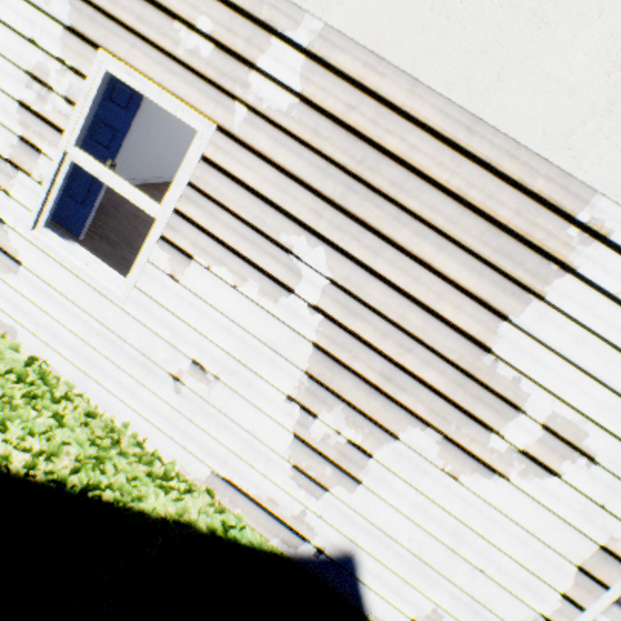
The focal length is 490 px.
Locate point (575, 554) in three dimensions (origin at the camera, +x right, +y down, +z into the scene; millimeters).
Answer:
(1806, 1636, 3553)

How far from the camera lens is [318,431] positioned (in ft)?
12.4

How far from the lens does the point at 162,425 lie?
412cm

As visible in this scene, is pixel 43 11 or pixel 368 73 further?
pixel 43 11

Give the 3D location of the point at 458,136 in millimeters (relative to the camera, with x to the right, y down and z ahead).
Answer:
(916, -1084, 2941)

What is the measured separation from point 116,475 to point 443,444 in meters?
2.43

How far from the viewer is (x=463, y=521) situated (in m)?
3.70

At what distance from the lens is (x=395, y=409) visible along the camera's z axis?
3.57 metres

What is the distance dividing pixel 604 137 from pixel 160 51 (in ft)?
9.49

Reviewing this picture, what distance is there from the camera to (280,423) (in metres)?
3.84

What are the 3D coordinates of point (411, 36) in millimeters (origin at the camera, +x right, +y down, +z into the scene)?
(613, -1676, 2837)

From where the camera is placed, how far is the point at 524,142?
287 centimetres

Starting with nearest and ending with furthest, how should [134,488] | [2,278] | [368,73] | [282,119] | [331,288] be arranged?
[368,73] → [282,119] → [331,288] → [134,488] → [2,278]

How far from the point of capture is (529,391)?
3.30 metres

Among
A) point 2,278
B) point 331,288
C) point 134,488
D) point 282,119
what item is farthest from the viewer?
point 2,278

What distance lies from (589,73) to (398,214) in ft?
4.38

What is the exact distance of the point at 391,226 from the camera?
3.20 meters

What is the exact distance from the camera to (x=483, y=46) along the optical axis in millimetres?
2764

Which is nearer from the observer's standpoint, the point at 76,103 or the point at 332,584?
the point at 76,103

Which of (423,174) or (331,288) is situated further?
(331,288)

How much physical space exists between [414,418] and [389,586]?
4.65ft

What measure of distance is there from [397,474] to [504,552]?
2.98ft

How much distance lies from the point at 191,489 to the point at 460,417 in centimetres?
218
